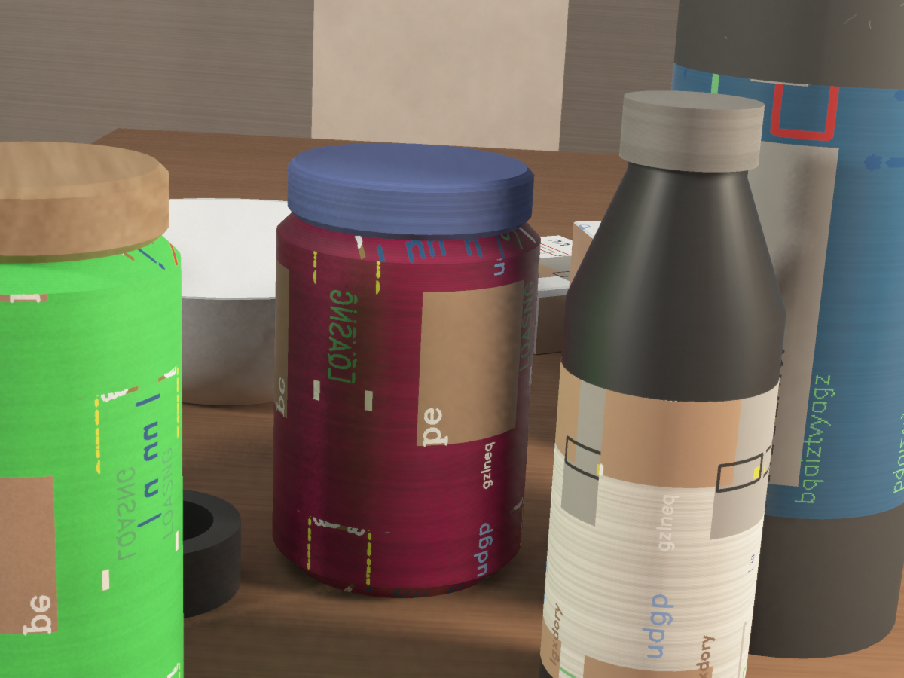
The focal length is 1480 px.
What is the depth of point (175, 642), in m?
0.33
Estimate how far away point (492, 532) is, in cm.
41.6
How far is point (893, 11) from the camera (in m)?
0.35
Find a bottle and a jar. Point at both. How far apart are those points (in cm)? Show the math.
Bottle: at (666, 406), depth ≈ 31.3 cm
Jar: at (403, 365), depth ≈ 39.0 cm
Difference in the image plane ≈ 5.8 cm
Depth difference = 39.0 - 31.3 = 7.7 cm
Total distance = sqrt(difference in the image plane^2 + depth difference^2) = sqrt(5.8^2 + 7.7^2) = 9.6 cm
